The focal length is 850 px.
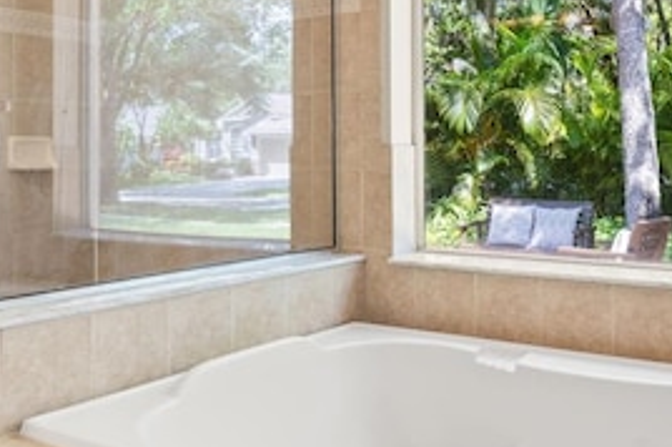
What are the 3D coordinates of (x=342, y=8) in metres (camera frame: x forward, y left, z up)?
(2.61, -0.02, 0.67)

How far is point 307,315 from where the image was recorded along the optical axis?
2429mm

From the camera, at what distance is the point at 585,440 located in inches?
76.2

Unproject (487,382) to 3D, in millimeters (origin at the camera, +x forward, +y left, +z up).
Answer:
(2113, -380, -390)

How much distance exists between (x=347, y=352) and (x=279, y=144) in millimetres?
682

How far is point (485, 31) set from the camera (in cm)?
255

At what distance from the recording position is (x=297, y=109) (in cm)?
260

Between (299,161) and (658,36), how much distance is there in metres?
1.11

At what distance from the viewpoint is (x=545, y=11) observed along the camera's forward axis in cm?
243

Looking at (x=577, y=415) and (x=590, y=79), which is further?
(x=590, y=79)

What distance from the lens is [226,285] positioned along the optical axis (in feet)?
7.12

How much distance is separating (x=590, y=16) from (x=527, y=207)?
0.59 meters

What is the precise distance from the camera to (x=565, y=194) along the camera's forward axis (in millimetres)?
2444

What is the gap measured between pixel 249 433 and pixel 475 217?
100 cm

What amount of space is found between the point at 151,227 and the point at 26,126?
1.53ft

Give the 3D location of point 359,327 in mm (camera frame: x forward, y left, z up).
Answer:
(2499, -76, -296)

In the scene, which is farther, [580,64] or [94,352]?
[580,64]

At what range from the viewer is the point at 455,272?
7.95 ft

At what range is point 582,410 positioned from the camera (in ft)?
6.38

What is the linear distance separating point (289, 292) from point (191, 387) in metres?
0.52

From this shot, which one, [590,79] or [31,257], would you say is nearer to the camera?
[31,257]
